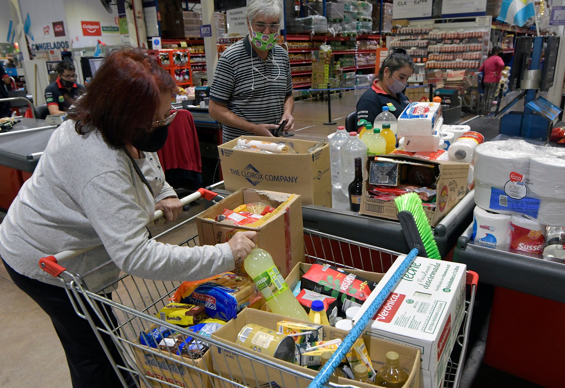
In this image, the clear water bottle seen at (350, 160) is behind the green bristled broom seen at (420, 222) by roughly 0.59 m.
From where the picture was taken, the surface at (370, 181) is about 2.35 m away.
Comparing the surface at (541, 123) with the surface at (537, 198), the nearer to the camera is the surface at (537, 198).
The scene depth at the surface at (560, 190) is 1.95 m.
The actual distance between the green bristled broom seen at (420, 222) and the clear water bottle seen at (350, 160) is close to 0.68 m.
